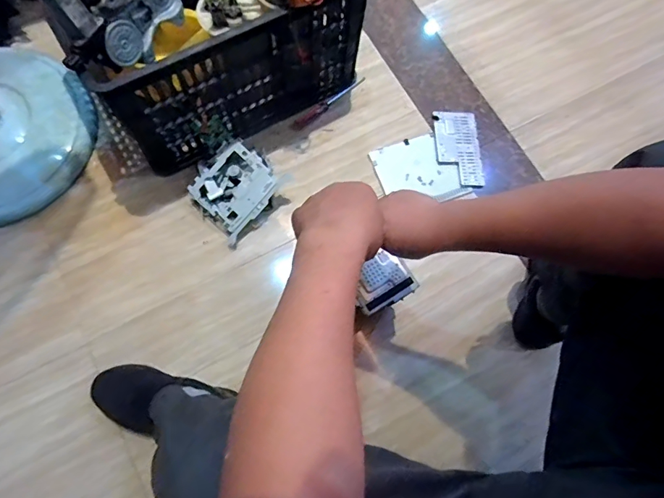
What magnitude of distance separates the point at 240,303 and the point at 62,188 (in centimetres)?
43.6

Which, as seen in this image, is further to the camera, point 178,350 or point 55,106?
point 55,106

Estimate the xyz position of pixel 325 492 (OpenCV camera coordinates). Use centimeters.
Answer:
(-0.4, 14.0, 24.9)

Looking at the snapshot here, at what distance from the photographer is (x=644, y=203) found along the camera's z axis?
0.350m

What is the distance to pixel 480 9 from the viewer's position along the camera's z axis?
107.3cm

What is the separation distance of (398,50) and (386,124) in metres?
0.195

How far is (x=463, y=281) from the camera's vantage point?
0.837 metres

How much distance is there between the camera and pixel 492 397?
791 mm

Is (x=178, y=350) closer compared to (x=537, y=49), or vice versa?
(x=178, y=350)

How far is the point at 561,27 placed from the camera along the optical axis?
1.125 metres

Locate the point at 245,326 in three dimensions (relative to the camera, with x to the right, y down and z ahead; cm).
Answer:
(-16.0, 14.3, 80.2)

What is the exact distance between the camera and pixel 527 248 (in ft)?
1.395

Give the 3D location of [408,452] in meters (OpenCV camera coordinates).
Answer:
(0.132, 0.354, 0.752)

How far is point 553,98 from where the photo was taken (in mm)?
1050

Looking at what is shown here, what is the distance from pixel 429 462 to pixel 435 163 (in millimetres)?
583

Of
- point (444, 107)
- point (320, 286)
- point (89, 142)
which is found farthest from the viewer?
point (444, 107)

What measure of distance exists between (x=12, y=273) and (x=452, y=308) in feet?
2.782

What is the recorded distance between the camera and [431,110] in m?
0.985

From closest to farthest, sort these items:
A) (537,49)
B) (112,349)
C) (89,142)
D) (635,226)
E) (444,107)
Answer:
(635,226)
(112,349)
(89,142)
(444,107)
(537,49)

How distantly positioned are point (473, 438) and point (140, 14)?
89.9 cm

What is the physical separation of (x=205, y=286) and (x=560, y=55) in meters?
1.058

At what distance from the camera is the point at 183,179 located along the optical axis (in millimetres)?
916

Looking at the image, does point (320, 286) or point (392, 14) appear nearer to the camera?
point (320, 286)
